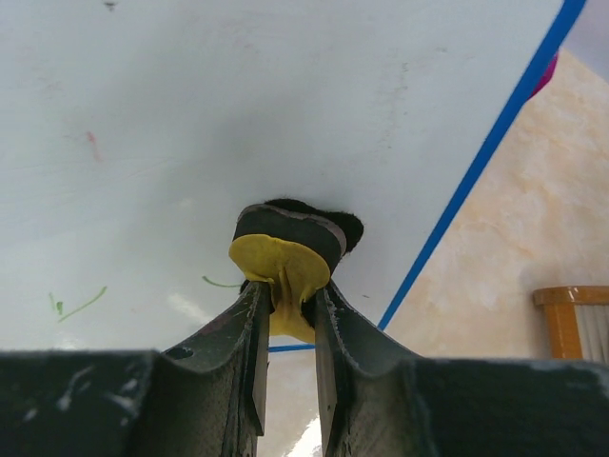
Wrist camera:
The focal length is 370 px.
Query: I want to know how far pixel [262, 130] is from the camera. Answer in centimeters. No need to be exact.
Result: About 11 centimeters.
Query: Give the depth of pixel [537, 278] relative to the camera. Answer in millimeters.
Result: Around 287 millimeters.
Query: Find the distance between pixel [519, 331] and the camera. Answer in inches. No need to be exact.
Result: Looks like 11 inches.
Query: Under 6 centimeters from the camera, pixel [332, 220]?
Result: no
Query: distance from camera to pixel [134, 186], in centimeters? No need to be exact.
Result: Looks like 13 centimeters.
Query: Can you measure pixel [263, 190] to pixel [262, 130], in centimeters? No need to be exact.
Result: They're about 2 centimeters apart.
